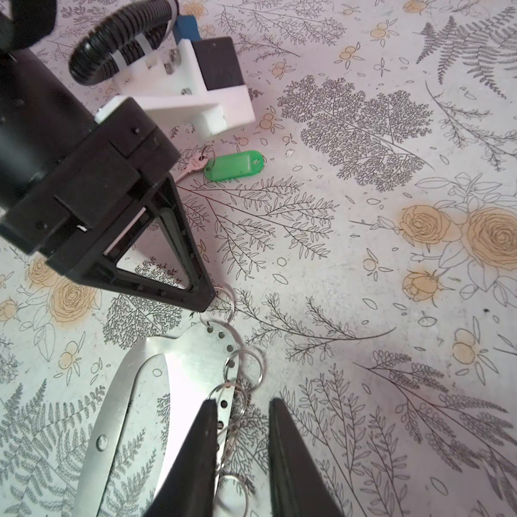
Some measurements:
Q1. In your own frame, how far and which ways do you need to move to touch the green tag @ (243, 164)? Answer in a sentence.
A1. From the current fingertip position, the green tag @ (243, 164) is reached by moving 0.3cm to the right, 4.2cm up and 17.5cm forward.

